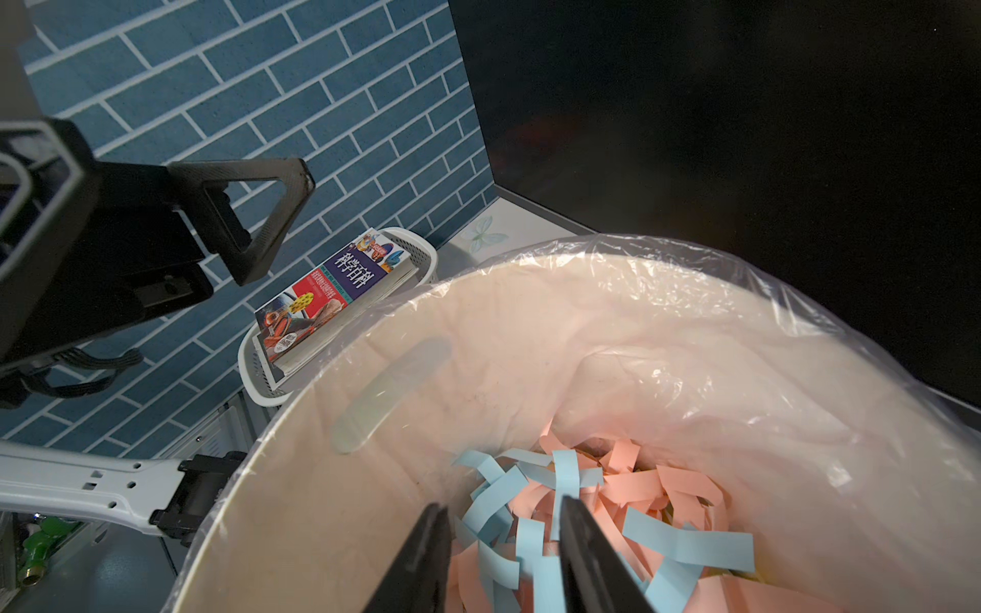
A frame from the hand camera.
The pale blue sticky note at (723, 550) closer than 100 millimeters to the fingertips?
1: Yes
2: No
2

